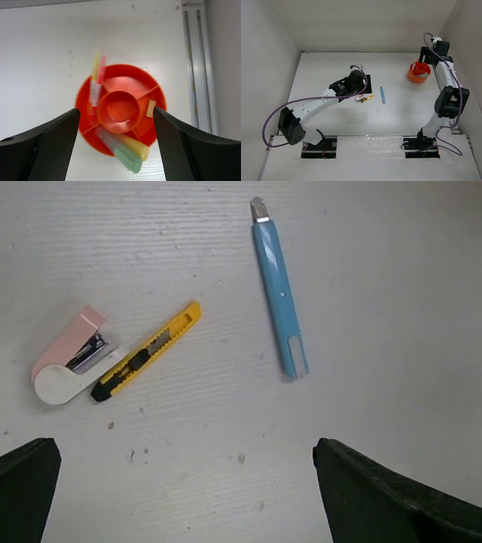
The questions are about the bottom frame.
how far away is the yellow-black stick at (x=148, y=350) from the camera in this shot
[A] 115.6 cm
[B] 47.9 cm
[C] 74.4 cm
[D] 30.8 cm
D
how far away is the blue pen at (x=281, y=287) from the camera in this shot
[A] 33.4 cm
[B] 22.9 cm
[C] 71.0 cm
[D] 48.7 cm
A
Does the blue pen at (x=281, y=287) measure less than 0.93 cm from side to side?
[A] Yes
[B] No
B
